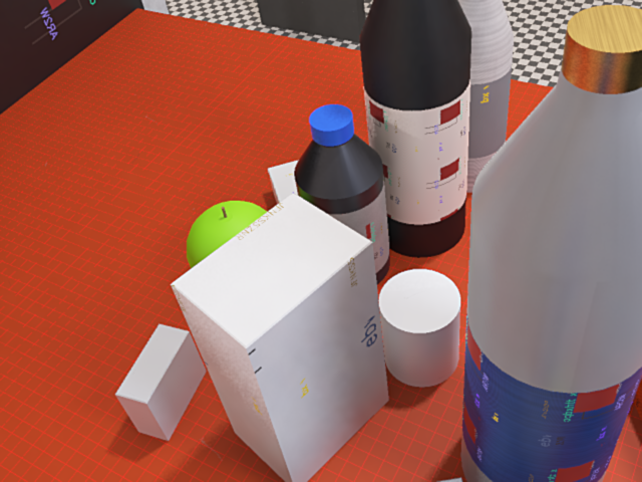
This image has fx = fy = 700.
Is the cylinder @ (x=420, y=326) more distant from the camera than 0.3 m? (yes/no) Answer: Yes
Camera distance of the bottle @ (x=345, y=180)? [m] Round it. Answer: 0.49 m
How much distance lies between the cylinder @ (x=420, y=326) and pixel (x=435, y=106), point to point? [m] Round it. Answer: 0.15 m
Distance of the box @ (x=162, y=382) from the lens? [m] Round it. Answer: 0.48 m
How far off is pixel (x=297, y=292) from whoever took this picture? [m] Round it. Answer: 0.36 m
